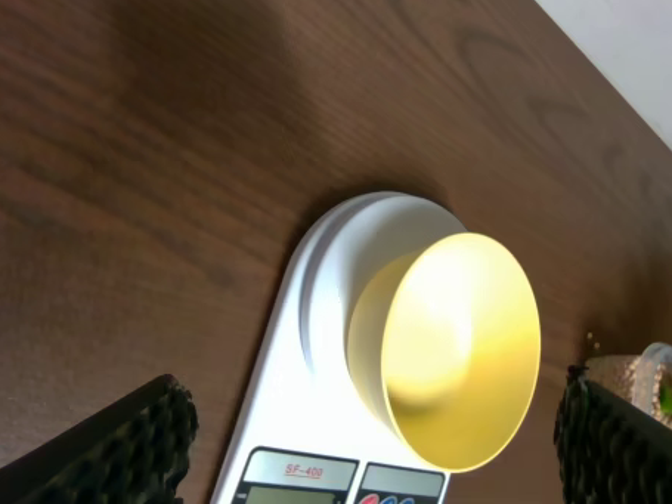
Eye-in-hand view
Query: Is the scale at pixel (x=315, y=454) at a distance of more than 10 cm from the gripper's fingertips, in a straight line? (Y/N)
Result: Y.
Query: Which direction on screen, down or up, brings the pale-yellow bowl at pixel (x=443, y=336) to the scale at pixel (x=315, y=454)?
Result: Down.
Query: Tell me whether the pale-yellow bowl at pixel (x=443, y=336) is left or right of the scale at pixel (x=315, y=454) in the image.
Result: Right.
Query: Would a 25 cm advance of the gripper leave its fingertips short of the spot where they're even with the pale-yellow bowl at pixel (x=443, y=336)? (Y/N)
Result: N.
